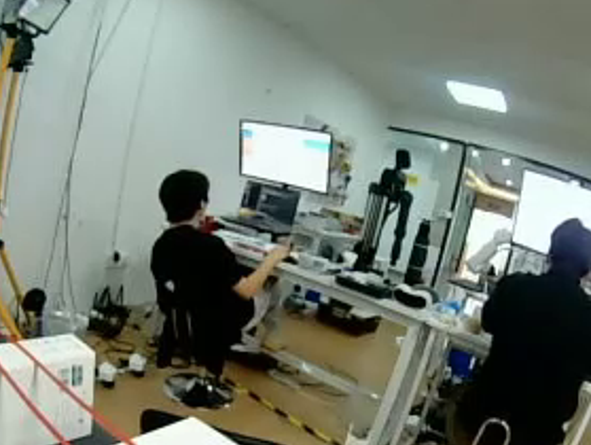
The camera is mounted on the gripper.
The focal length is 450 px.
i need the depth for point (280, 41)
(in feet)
13.0
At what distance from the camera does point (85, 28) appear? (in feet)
7.8
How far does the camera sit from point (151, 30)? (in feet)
9.2
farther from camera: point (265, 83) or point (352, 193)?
point (352, 193)
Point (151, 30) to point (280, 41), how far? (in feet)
4.8
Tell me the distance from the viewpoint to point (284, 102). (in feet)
13.8
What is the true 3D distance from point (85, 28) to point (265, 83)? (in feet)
5.9
